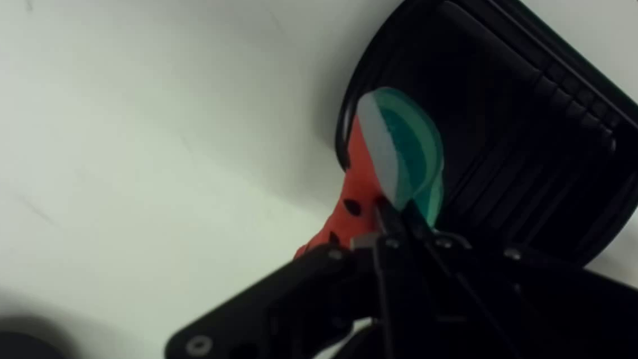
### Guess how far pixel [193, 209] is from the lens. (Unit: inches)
Looking through the camera, pixel [193, 209] is about 11.5 inches away.

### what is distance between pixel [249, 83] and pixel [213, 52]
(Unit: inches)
The 3D distance between pixel [249, 83] and pixel [213, 52] comes to 1.1 inches.

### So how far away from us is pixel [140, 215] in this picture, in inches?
Pixel [140, 215] is at a depth of 11.2 inches.

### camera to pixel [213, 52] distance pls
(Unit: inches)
The z-distance from the camera to pixel [213, 52] is 10.4 inches.

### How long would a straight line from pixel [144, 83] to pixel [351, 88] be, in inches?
Pixel [144, 83] and pixel [351, 88] sit about 5.2 inches from each other.

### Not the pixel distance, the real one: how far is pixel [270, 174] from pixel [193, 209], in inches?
distance from pixel [270, 174] to pixel [193, 209] is roughly 2.4 inches

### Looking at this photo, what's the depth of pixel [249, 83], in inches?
In this image, the depth of pixel [249, 83] is roughly 10.7 inches.

